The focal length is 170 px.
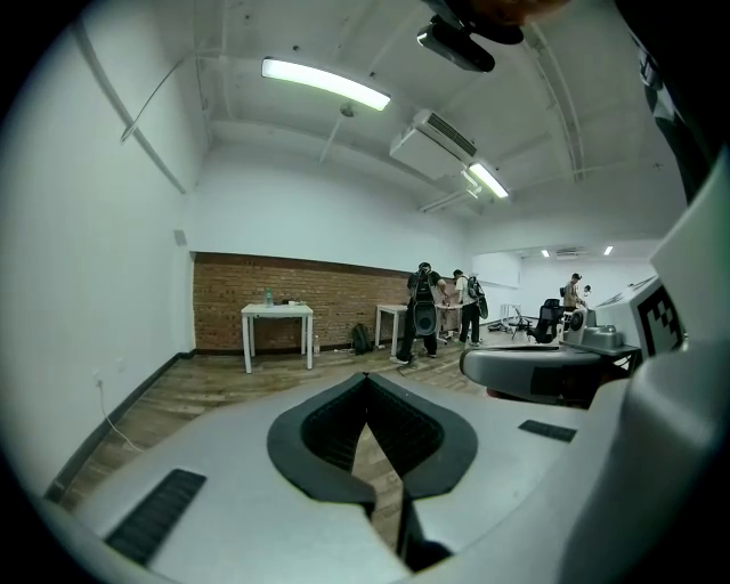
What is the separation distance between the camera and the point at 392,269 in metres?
3.119

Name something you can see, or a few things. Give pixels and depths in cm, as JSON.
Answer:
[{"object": "white table", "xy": [276, 311], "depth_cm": 182.7}, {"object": "brick wall", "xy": [227, 300], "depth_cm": 202.4}]

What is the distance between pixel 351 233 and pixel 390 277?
1.129 metres

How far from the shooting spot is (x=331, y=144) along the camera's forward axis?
2.013 m

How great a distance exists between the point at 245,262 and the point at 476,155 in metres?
3.495

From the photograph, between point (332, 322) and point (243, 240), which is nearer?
point (243, 240)

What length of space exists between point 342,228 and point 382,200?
1.009 metres

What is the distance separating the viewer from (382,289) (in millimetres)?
3198

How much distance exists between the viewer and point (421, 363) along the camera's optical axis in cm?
241.5

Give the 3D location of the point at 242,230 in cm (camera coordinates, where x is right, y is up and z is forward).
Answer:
(-163.8, 80.0, 195.0)

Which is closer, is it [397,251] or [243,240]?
[243,240]

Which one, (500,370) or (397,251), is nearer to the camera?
(500,370)

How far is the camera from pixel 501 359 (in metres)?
0.088

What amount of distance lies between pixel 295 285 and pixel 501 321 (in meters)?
6.272

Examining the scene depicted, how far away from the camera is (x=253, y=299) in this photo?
2197 mm

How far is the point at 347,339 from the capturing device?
9.541 feet

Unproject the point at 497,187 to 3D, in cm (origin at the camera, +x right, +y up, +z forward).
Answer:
(221.6, 173.9, 222.8)

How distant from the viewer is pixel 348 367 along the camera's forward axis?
218.6 centimetres
